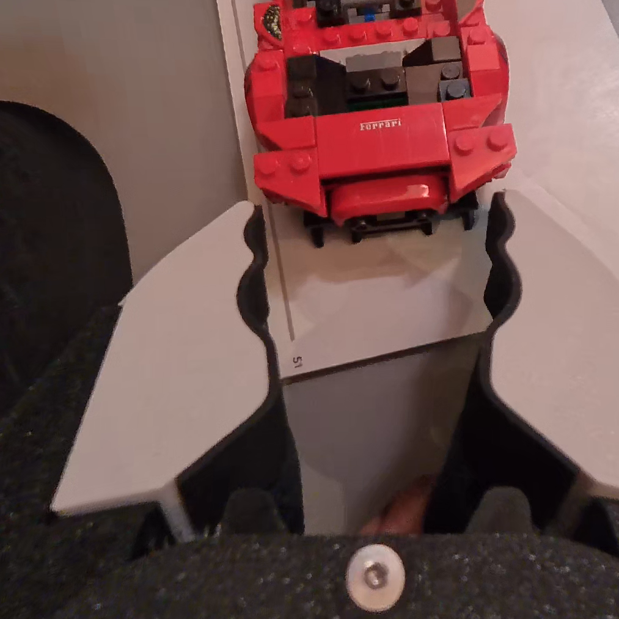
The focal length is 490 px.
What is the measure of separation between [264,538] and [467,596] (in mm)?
22

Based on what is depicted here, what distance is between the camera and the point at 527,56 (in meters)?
0.144

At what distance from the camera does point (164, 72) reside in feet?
0.566

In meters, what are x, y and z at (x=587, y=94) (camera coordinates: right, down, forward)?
(0.090, -0.069, 0.138)

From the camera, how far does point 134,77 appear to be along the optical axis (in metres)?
0.175

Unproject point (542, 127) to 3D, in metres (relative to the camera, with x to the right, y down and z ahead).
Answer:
(0.075, -0.058, 0.140)

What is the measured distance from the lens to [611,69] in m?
0.137

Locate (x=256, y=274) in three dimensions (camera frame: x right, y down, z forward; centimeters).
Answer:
(-1.0, -0.8, 10.5)

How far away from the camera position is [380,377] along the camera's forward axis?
0.470 ft

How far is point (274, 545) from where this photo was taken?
0.058m

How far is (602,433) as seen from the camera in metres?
0.065

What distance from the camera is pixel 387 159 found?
0.116m

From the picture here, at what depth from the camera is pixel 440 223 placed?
5.62 inches
